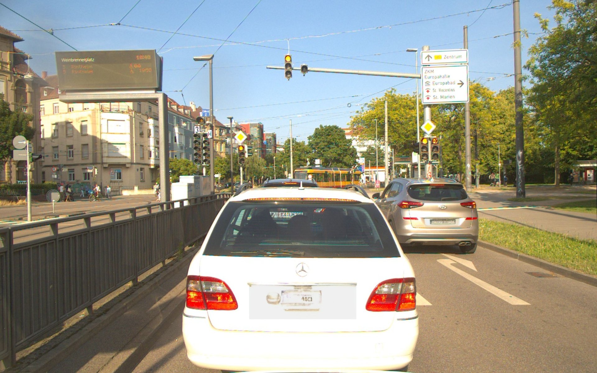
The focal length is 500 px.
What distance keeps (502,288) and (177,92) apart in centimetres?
1966

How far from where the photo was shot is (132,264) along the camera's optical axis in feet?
20.4

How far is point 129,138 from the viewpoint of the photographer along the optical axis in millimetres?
74828

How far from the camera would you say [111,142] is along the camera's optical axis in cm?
7324

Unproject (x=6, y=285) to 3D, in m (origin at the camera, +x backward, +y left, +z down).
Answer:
(-3.44, 2.03, 0.67)

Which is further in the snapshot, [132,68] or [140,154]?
[140,154]

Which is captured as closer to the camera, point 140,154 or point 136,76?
point 136,76

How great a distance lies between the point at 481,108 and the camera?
49438 millimetres

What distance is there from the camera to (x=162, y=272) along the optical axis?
24.3ft

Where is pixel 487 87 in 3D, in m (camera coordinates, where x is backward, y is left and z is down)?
(-51.69, -18.96, -9.43)

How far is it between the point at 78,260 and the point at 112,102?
458cm

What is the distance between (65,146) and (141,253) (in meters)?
77.5

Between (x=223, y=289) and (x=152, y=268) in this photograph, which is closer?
(x=223, y=289)

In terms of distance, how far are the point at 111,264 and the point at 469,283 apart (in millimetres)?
5298

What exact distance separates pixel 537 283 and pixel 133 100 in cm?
713

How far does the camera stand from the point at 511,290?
7347mm

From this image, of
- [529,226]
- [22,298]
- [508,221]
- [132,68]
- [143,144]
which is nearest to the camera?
[22,298]

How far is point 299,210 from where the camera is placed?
12.1ft

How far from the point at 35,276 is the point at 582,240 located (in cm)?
1090

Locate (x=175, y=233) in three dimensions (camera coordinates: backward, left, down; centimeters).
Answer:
(-849, 217, 81)

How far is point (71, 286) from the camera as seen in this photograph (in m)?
4.46

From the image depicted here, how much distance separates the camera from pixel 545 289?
7.38 metres

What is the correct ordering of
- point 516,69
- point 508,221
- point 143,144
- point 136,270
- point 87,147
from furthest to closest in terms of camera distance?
point 143,144 > point 87,147 > point 516,69 > point 508,221 > point 136,270
